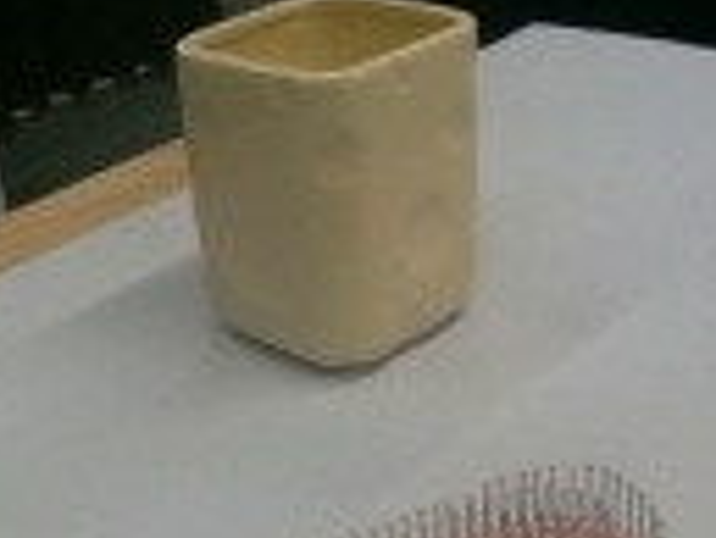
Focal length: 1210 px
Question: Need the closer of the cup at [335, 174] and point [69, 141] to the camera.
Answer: The cup at [335, 174].

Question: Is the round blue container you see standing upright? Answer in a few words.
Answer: It's squarish and pale yellow; yes, upright

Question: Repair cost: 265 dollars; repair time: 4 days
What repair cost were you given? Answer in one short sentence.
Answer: The repair cost is 265 dollars.

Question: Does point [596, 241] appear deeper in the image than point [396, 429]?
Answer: Yes.

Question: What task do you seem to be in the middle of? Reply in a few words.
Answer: Possibly handling tabletop items; unclear

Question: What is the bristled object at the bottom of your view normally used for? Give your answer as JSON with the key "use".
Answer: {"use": "brushing hair"}

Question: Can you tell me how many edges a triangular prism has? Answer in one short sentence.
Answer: A triangular prism has nine edges.

